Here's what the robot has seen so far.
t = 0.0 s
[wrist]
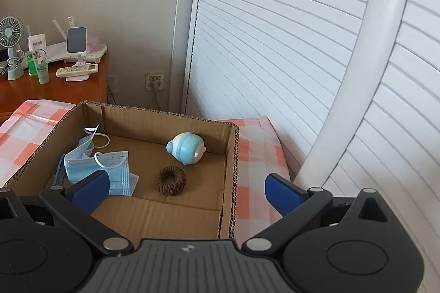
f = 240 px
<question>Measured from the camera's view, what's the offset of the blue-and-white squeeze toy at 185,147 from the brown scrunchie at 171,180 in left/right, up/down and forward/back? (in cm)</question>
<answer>right by 2.0 cm; up by 4.4 cm; forward by 1.1 cm</answer>
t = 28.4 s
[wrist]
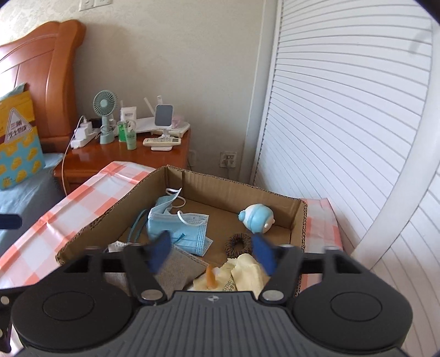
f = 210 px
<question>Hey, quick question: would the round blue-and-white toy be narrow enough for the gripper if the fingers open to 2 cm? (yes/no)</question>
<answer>no</answer>
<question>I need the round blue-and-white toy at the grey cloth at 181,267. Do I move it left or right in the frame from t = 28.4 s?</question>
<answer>left</answer>
